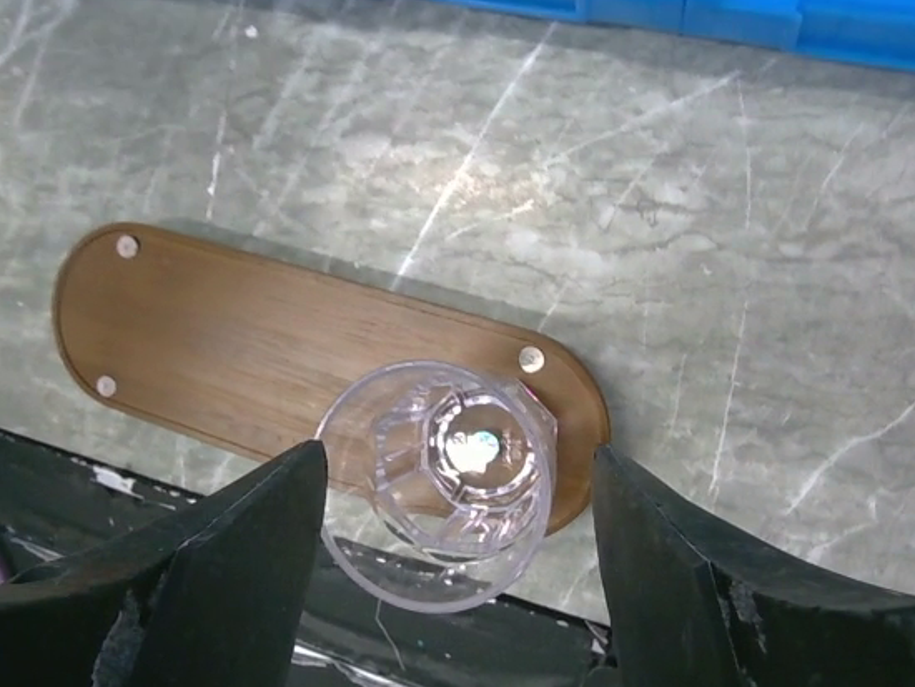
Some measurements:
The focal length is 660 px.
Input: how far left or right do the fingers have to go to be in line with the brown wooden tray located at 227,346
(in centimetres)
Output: 12.4 cm to the left
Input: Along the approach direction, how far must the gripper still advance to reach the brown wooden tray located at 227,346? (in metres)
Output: About 0.142 m
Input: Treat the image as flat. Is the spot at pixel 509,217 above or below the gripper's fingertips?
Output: Above
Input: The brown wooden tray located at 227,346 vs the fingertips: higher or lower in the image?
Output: Higher
